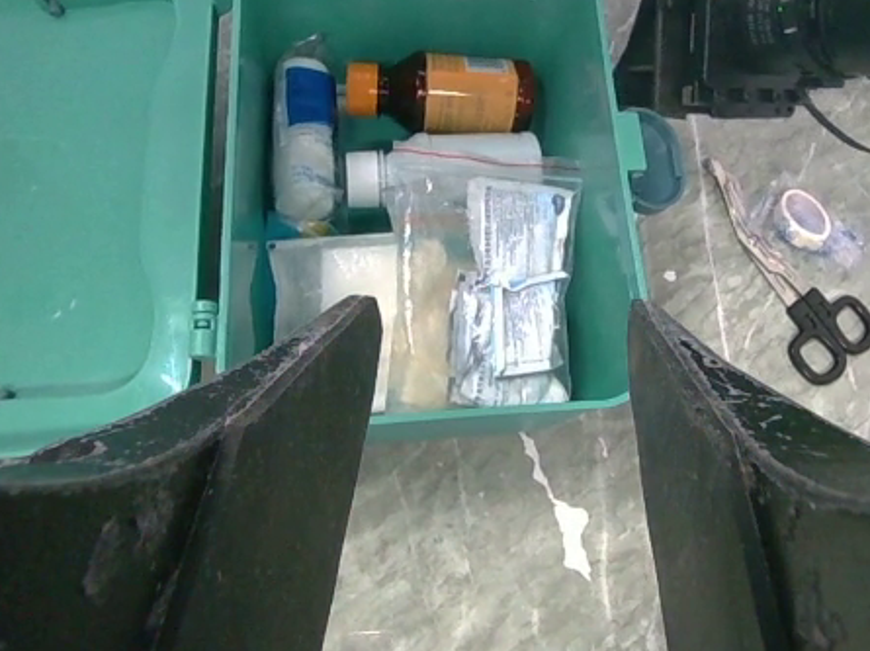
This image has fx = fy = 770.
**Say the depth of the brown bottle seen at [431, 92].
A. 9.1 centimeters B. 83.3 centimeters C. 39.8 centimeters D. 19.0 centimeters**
C.

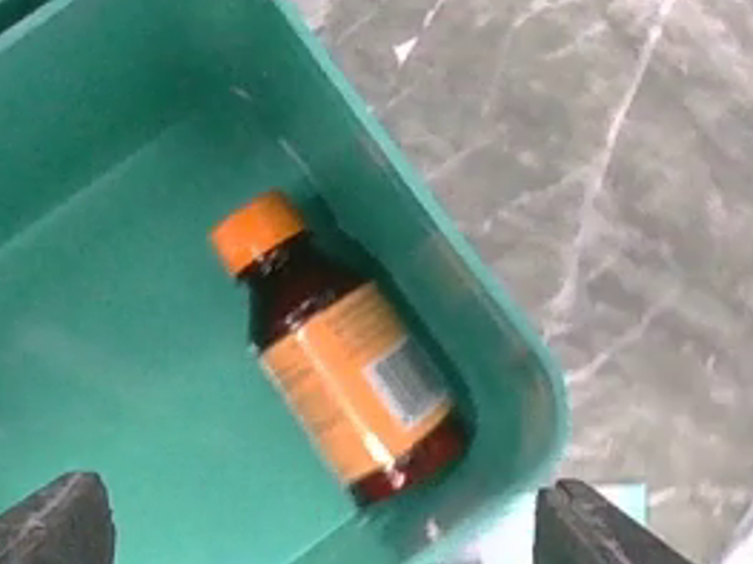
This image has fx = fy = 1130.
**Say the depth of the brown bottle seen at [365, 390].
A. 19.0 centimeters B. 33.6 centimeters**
B.

